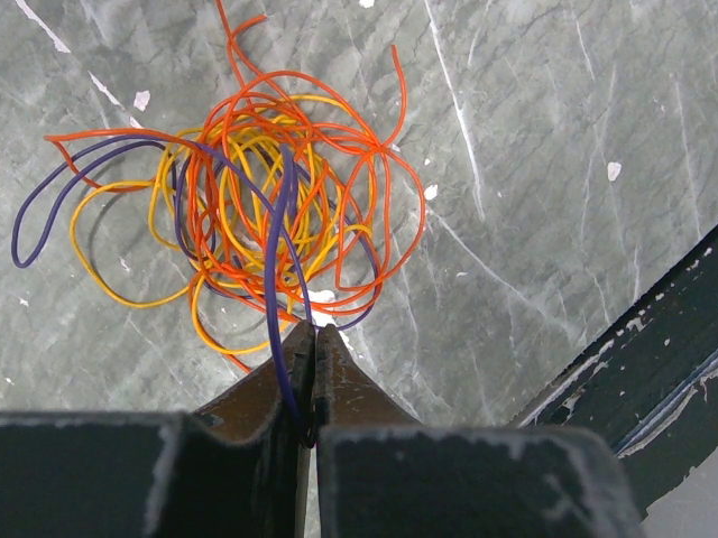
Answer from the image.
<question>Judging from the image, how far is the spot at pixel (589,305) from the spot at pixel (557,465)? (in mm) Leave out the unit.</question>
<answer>276</answer>
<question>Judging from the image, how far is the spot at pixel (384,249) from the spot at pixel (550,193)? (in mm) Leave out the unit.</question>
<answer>96</answer>
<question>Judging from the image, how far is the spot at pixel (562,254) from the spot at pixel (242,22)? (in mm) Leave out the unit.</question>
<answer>202</answer>
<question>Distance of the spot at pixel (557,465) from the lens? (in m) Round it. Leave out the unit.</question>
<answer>0.03</answer>
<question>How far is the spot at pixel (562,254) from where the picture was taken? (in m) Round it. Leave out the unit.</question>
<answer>0.27</answer>
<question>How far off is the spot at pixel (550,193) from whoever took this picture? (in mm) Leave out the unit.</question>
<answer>264</answer>
